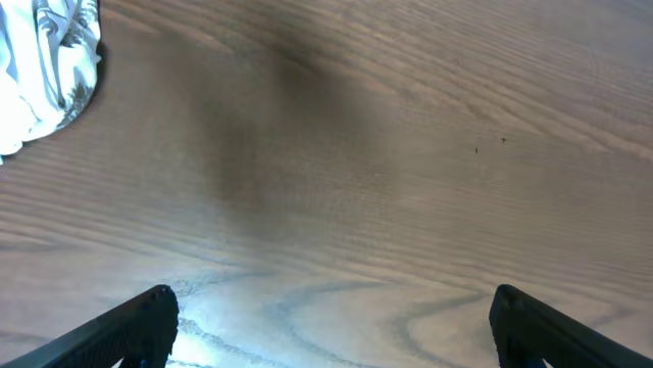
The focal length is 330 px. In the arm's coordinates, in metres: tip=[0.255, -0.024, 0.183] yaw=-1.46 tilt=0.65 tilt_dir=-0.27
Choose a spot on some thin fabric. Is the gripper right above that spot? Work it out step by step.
Thin fabric: at (48, 27)
Spot straight below the gripper: (265, 255)
Gap right in the image ~ -0.148 m
Gap up in the image ~ 0.150 m
Image right, in the arm's axes = (cos(yaw), sin(yaw)) = (cos(-1.46), sin(-1.46)) = (0.111, -0.994)
Image up, in the arm's axes = (-sin(yaw), cos(yaw)) = (0.994, 0.111)
Move = gap right * image right + gap up * image up = -0.148 * (0.111, -0.994) + 0.150 * (0.994, 0.111) = (0.133, 0.164) m
New position = tip + move = (0.255, -0.024) + (0.133, 0.164) = (0.388, 0.140) m
Distance to move = sqrt(0.133**2 + 0.164**2) = 0.211 m
Lined up (within 0.02 m)? 0.211 >= 0.02, so no
